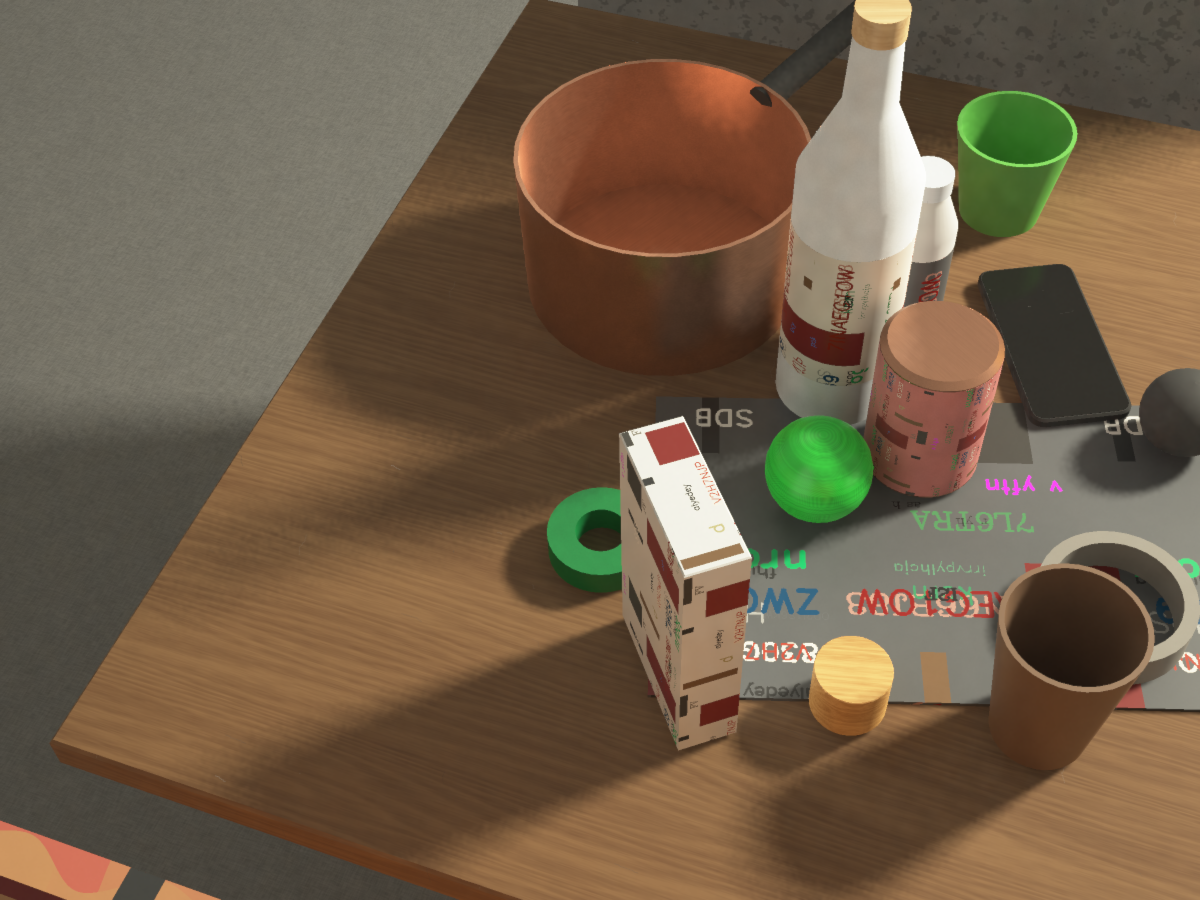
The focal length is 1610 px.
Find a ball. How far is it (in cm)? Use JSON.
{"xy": [819, 469], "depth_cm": 96.4}
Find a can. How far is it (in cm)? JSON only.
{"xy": [932, 397], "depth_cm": 94.5}
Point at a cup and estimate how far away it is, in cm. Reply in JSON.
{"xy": [1065, 646], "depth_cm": 90.2}
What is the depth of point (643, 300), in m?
1.040
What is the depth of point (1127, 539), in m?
0.970
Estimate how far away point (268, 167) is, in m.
2.317
